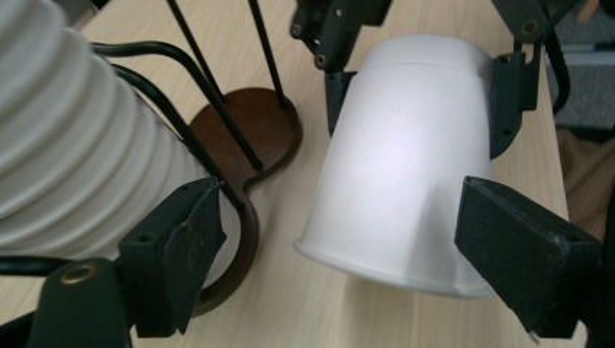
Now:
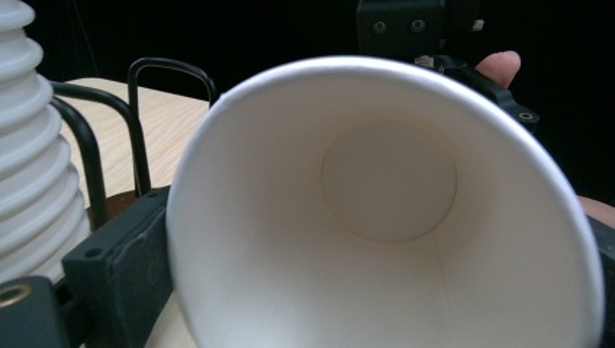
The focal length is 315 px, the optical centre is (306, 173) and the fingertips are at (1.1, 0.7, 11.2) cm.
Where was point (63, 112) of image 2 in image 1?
[128, 78]
